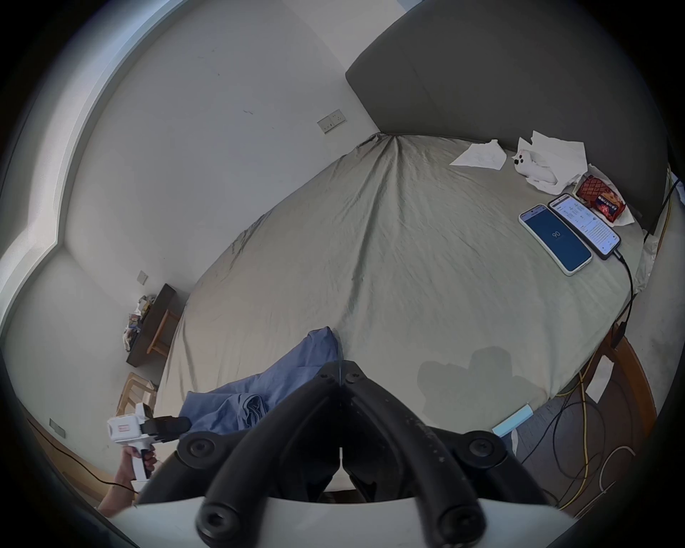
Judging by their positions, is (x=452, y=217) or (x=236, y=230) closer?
(x=452, y=217)

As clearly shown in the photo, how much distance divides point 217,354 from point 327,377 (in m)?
0.678

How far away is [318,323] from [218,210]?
53.53 inches

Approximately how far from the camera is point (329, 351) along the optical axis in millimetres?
335

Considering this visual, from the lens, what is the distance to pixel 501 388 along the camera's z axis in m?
0.166

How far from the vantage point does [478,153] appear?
0.441m

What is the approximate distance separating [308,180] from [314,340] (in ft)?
4.080

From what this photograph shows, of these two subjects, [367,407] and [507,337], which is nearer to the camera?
[367,407]

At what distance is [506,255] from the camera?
25.8cm

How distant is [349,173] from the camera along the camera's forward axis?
35.57 inches

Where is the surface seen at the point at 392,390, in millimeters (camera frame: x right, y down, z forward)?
(70, 161, 246)

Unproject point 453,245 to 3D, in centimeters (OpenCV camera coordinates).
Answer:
(20.3, -5.2, 33.2)

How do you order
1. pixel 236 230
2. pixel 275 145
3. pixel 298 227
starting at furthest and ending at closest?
pixel 236 230 > pixel 275 145 > pixel 298 227

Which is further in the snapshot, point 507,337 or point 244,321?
point 244,321

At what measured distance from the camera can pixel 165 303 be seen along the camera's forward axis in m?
1.383

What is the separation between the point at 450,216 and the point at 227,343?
722mm

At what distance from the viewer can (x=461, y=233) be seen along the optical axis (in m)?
0.337

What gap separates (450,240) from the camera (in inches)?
13.53

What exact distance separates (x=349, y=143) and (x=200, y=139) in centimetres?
104.1

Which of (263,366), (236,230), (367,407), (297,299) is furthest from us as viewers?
(236,230)

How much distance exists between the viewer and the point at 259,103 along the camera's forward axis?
36.03 inches

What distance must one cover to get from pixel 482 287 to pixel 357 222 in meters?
0.393

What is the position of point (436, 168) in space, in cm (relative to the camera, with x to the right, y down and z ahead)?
(28.7, -32.2, 51.9)
